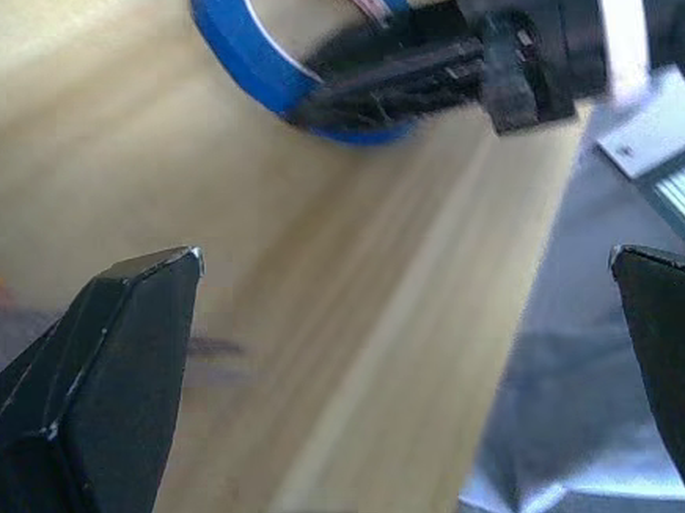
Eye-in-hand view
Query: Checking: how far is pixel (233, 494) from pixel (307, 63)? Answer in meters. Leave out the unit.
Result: 0.161
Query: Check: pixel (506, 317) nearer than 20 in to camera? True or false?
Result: true
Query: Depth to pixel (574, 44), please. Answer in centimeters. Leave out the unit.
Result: 18.8
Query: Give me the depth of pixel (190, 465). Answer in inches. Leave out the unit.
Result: 6.5
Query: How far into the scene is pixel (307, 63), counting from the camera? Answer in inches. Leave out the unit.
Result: 9.6
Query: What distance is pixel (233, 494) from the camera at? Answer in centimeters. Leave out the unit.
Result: 16.9
